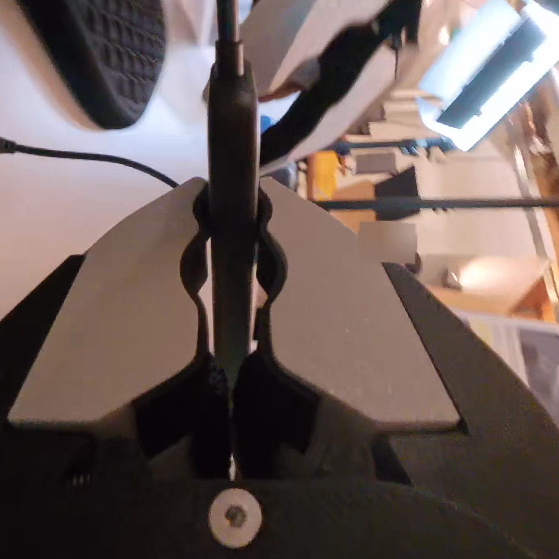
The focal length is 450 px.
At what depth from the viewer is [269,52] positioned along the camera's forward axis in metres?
0.130

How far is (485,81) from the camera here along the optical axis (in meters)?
0.823

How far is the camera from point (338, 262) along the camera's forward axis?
0.314 ft

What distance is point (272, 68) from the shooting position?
13.1 centimetres

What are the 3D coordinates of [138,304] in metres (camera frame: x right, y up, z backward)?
(-0.027, -0.004, -0.082)

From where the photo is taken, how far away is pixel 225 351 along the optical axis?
0.419ft

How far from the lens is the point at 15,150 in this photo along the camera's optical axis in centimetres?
18.6

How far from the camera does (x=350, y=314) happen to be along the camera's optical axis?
0.085 meters

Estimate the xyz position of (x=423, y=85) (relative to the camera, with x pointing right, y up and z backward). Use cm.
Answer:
(33.7, 46.2, -103.3)

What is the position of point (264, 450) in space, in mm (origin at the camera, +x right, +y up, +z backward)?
(-4, -35, -101)

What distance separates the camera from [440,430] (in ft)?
0.231

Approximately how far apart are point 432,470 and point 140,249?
6.5cm

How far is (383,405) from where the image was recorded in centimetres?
7.2

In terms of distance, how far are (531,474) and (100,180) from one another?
10.52 inches
